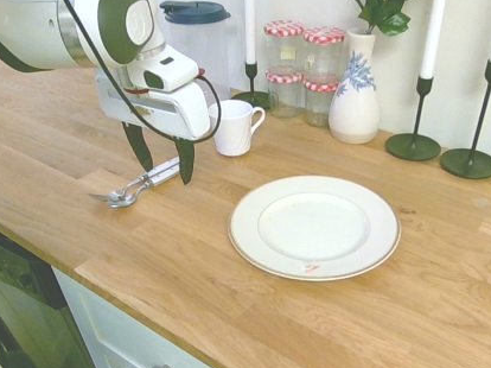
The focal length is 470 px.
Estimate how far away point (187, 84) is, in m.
0.649
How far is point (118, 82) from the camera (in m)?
0.647
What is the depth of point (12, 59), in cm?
54.0
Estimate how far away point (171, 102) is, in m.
0.657
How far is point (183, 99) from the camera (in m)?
0.636
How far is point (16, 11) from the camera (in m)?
0.508
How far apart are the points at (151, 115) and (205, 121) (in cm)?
8.7
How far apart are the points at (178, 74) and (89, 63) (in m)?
0.119
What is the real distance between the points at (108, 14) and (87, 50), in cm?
4.8
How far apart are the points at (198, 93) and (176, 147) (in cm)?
10.3
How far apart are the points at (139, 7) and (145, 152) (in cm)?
28.3
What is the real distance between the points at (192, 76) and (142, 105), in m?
0.098
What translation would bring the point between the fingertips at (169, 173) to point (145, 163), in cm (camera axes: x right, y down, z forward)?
-4.0, -1.8, 0.0
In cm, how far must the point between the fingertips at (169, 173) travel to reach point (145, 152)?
5.2
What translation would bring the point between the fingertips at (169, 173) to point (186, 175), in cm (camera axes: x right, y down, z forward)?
3.8, 0.6, -3.7
